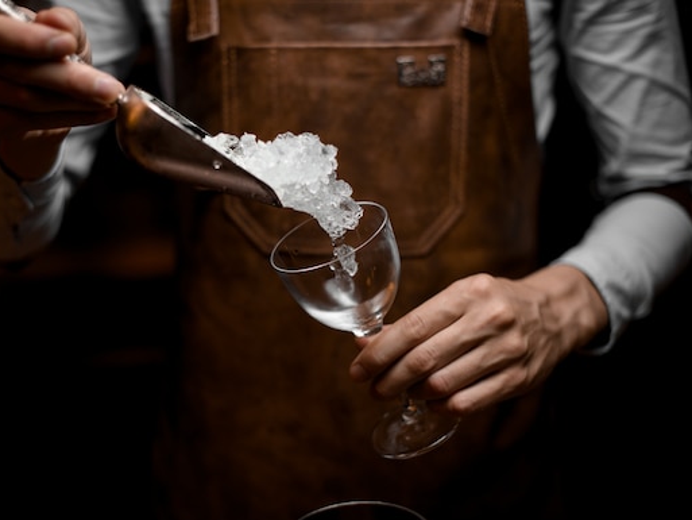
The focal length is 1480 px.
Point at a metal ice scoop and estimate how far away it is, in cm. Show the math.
Position in the image: (181, 149)
Edges: (119, 111), (281, 205)
Size in pixels = √((281 - 119)² + (205 - 111)²) = 187 px
Actual size ≈ 10.6 cm
Depth = focal length × actual size / size in pixels = 1480 × 10.6 / 187 = 83.9 cm
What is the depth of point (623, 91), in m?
1.222
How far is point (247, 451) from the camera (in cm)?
122.6
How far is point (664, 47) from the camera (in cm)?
121.1
